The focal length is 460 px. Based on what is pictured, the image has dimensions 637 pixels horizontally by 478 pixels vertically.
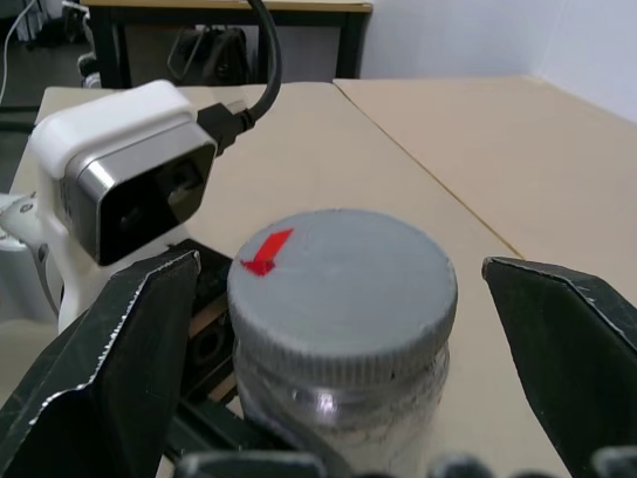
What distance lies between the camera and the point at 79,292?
14.9 cm

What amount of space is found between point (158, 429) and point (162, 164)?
7.4 cm

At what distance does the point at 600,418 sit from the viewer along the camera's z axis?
0.229 feet

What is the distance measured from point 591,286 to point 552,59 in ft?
2.730

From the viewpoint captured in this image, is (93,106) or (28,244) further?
(28,244)

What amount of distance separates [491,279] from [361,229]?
0.030m

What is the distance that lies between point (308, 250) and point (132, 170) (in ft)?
0.176

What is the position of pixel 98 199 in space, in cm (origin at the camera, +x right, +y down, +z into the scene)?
(-5.4, -1.0, 11.2)

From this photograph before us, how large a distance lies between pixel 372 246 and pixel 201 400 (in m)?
0.078

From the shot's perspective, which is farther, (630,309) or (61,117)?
(61,117)

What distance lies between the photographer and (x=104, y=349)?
0.201 feet

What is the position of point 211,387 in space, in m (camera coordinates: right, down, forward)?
(-0.033, 0.046, 0.144)

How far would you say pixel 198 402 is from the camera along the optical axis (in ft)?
0.456

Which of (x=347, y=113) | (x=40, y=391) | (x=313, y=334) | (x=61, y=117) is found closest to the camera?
(x=40, y=391)

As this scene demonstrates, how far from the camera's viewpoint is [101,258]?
0.434 ft

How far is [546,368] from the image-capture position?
0.267 feet

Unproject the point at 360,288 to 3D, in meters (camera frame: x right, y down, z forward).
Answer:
(0.008, 0.009, 0.089)

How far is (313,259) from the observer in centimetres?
9.5

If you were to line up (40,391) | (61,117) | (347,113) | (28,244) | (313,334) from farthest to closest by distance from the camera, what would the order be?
(347,113) > (28,244) > (61,117) > (313,334) > (40,391)

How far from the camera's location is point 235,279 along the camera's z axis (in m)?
0.091

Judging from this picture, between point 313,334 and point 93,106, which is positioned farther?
point 93,106

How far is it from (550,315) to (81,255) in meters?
0.128

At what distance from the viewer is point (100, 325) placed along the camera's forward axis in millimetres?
65
